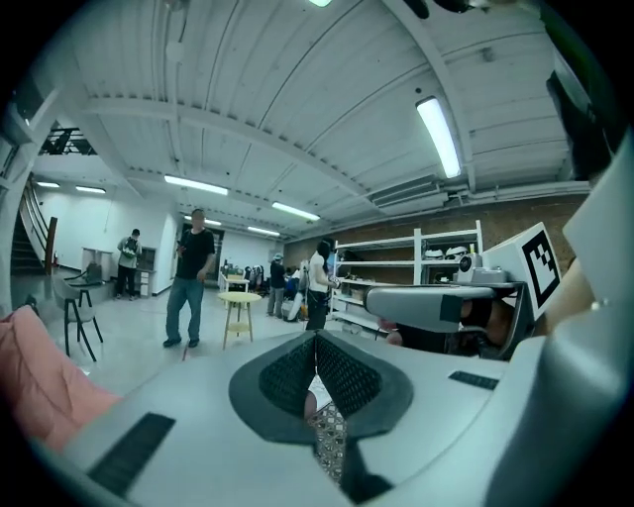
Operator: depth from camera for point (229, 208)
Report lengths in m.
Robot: 4.482 m
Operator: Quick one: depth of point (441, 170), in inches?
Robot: 74.4 in
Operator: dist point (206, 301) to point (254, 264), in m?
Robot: 2.531 m
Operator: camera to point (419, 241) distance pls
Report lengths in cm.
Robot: 233.8 cm
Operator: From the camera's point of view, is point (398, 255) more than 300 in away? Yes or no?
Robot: no
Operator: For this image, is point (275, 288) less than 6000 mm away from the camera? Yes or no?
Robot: yes
